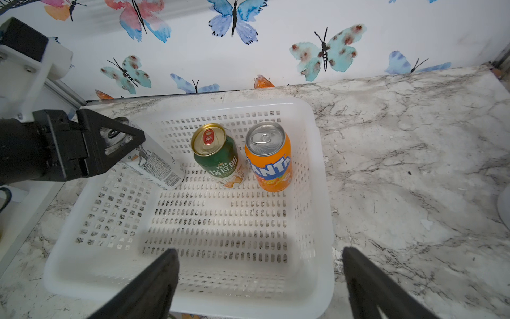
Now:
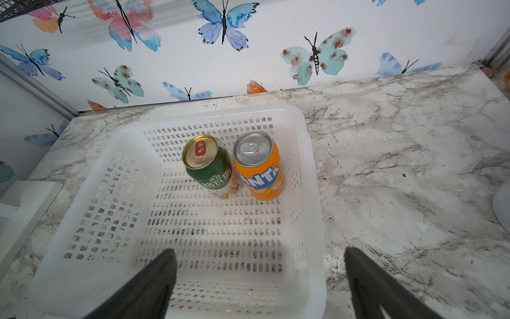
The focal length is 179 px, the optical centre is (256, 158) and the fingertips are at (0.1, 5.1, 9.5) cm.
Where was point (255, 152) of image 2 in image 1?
[268, 142]
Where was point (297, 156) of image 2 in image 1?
[305, 150]
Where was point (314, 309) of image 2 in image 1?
[321, 295]
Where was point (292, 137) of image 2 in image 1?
[300, 131]
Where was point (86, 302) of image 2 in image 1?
[97, 284]
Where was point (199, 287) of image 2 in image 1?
[207, 274]
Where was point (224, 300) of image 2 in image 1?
[232, 286]
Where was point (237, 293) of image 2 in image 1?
[244, 281]
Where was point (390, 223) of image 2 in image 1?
[394, 219]
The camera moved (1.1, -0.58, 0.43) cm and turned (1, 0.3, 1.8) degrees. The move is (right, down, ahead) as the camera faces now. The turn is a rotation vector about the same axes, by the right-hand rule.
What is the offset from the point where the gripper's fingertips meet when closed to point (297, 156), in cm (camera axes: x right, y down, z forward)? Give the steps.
Same point in image 1: (305, 150)
Lens distortion: small
Corrected for the turn = (305, 150) rotated by (-1, -0.3, -1.8) degrees = (304, 152)
Disparity in x = 304 - 297 = 7 px, too small to triangulate
Depth by eye: about 24.3 cm
Right of the camera = (x - centre x) * depth / focal length = (297 - 256) * 24.3 / 179 = 5.6 cm
Down from the camera = (y - centre y) * depth / focal length = (156 - 158) * 24.3 / 179 = -0.3 cm
From the fingertips = (right, down, depth) - fingertips = (5.6, -0.3, 24.3) - (0.1, 5.1, 9.5) = (5.5, -5.4, 14.8) cm
Between the fingers? no
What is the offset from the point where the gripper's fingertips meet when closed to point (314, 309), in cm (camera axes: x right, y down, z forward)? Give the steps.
Same point in image 1: (321, 295)
Lens distortion: small
Corrected for the turn = (321, 295) rotated by (-1, -0.3, -1.8) degrees = (325, 298)
Disparity in x = 325 - 314 = 11 px
Pixels from centre = 325 - 256 = 69 px
Depth = (focal length * move right - pixels from centre * move ahead) / disparity = (179 * 1.1 - 69 * 0.43) / 11 = (196.9 - 29.67) / 11 = 167.23 / 11 = 15.2 cm
Right of the camera: about 4.9 cm
Down from the camera: about 12.0 cm
From the fingertips = (right, down, depth) - fingertips = (4.9, 12.0, 15.2) - (0.1, 5.1, 9.5) = (4.8, 6.9, 5.7) cm
Between the fingers? no
